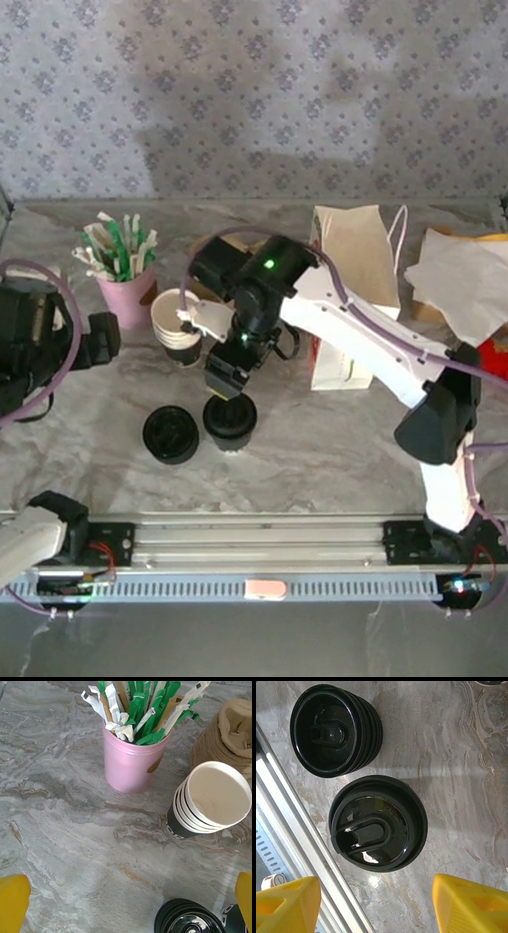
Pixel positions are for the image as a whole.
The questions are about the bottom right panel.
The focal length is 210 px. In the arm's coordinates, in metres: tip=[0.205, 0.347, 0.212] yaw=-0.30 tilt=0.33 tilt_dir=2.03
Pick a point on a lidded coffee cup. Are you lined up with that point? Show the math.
Lidded coffee cup: at (378, 823)
Going straight down, the gripper lands at: (396, 832)
Offset right in the image ≈ -0.016 m
Offset up in the image ≈ 0.007 m
Image right, in the arm's axes = (cos(yaw), sin(yaw)) = (cos(-0.30), sin(-0.30)) = (0.955, -0.296)
Image up, in the arm's axes = (-sin(yaw), cos(yaw)) = (0.296, 0.955)
Move = offset right × image right + offset up × image up = -0.016 × (0.955, -0.296) + 0.007 × (0.296, 0.955) = (-0.013, 0.011) m
New position = tip + move = (0.205, 0.347) + (-0.013, 0.011) = (0.192, 0.358) m
Distance to move = √((-0.013)² + 0.011²) = 0.017 m
Lined up (within 0.02 m)? 0.017 < 0.02, so yes
